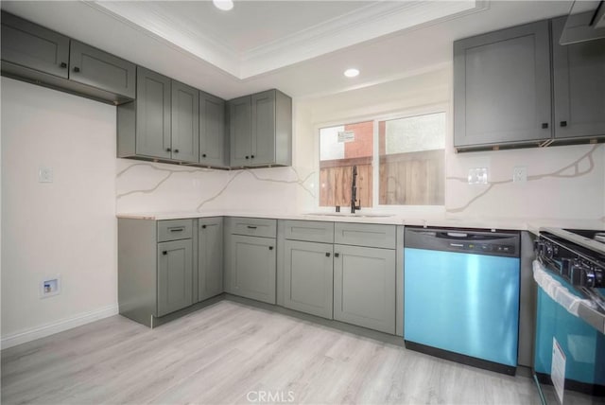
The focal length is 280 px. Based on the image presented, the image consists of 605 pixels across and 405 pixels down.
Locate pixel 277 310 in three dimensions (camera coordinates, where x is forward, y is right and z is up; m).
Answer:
(2.60, -0.23, -1.00)

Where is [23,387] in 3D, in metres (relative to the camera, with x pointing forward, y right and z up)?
(1.54, -1.52, -1.01)

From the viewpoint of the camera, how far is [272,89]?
2918 mm

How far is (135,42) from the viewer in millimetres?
2053

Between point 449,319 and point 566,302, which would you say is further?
point 449,319

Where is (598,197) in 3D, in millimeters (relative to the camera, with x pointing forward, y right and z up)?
(1806, 1894, 33)

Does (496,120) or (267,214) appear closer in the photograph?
(496,120)

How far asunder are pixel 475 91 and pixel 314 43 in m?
1.24

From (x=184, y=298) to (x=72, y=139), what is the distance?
5.18 feet

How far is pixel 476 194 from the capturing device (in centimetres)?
213

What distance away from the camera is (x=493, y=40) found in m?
1.89

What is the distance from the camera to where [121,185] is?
2566mm

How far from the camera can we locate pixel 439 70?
7.69ft

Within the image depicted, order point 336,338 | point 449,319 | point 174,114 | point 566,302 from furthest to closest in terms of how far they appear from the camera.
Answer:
point 174,114 > point 336,338 > point 449,319 > point 566,302

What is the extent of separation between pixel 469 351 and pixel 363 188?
1.75 metres

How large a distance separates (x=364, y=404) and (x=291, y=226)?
4.56ft

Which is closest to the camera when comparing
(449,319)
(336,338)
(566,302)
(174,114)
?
(566,302)

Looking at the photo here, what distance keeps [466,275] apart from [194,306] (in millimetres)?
2252

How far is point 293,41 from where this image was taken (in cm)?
231

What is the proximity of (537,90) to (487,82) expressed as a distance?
0.29 meters

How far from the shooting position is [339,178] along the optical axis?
3238 mm

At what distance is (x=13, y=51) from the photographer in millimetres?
1726

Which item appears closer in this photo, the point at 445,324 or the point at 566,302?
the point at 566,302
